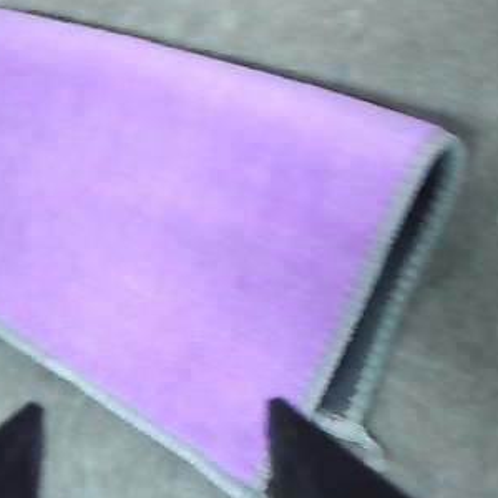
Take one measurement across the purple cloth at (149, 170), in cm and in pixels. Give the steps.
Actual size ≈ 13.0 cm
Endpoints: (48, 364), (208, 58)
Apparent size = sqrt((208 - 48)^2 + (364 - 58)^2) = 345 px
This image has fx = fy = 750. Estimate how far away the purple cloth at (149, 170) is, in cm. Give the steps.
Distance = focal length * actual size / apparent size = 750 * 13.0 / 345 = 28.3 cm
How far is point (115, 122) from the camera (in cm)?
28.1
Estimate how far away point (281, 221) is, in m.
0.246
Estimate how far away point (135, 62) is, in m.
0.282
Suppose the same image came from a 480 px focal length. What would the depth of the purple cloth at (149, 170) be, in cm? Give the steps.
Distance = focal length * actual size / apparent size = 480 * 13.0 / 345 = 18.1 cm
